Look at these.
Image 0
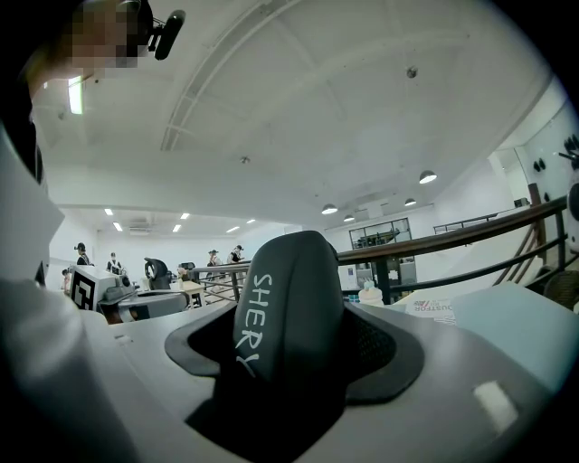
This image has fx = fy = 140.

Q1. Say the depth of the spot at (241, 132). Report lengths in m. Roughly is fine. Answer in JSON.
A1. {"answer_m": 2.3}

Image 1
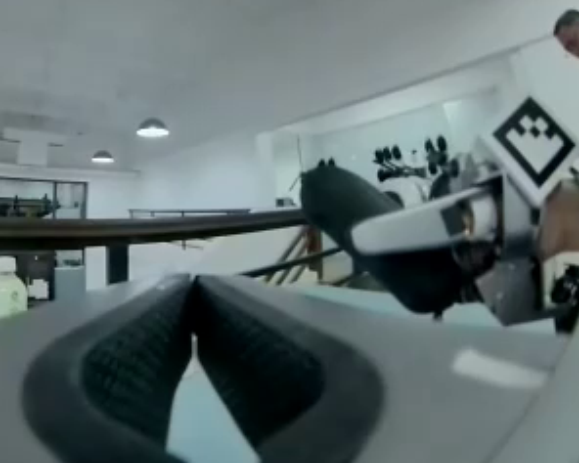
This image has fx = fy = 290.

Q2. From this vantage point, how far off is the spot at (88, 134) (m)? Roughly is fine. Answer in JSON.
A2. {"answer_m": 5.4}

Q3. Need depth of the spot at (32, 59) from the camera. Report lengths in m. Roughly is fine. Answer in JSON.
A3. {"answer_m": 2.8}

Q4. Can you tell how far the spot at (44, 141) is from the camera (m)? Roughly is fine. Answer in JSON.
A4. {"answer_m": 4.5}

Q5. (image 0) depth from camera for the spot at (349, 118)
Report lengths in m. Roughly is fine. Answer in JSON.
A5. {"answer_m": 2.2}

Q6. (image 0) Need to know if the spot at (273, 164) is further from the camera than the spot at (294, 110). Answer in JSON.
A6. {"answer": true}

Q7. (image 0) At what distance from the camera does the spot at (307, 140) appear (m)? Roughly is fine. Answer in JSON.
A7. {"answer_m": 2.9}

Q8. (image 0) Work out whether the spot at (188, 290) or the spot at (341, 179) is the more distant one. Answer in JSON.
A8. {"answer": "spot at (341, 179)"}

